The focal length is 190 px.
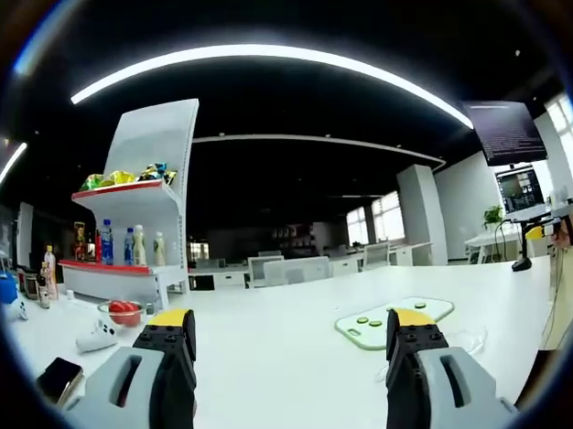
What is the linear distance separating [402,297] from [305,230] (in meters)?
4.049

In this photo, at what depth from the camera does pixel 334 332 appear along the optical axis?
0.370 metres

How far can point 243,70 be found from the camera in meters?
1.779

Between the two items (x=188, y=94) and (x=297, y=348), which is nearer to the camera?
(x=297, y=348)

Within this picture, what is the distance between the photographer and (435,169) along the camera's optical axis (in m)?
4.000

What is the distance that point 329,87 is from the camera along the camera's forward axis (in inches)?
83.27

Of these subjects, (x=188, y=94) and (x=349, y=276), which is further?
(x=188, y=94)

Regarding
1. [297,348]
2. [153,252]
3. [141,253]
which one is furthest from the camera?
[153,252]

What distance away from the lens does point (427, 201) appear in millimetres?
3533

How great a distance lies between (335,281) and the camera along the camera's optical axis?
1.058 m

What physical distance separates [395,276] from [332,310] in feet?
1.722

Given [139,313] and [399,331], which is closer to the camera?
[399,331]

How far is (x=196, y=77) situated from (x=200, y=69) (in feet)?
0.397

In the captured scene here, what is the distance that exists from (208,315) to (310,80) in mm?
2565

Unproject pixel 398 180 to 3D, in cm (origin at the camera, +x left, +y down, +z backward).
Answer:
(-287.3, -88.1, -432.6)

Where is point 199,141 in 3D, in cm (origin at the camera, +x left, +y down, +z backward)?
(135.3, -113.4, -262.7)

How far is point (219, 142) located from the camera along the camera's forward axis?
3048 mm

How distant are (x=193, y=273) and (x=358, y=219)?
4450mm

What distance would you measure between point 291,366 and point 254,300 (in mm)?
560

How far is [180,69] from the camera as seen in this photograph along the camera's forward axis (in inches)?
59.73

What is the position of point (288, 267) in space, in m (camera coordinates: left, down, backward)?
(-0.014, 0.338, -1.205)

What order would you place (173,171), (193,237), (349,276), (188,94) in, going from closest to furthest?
(173,171), (349,276), (188,94), (193,237)

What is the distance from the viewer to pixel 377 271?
1131 millimetres
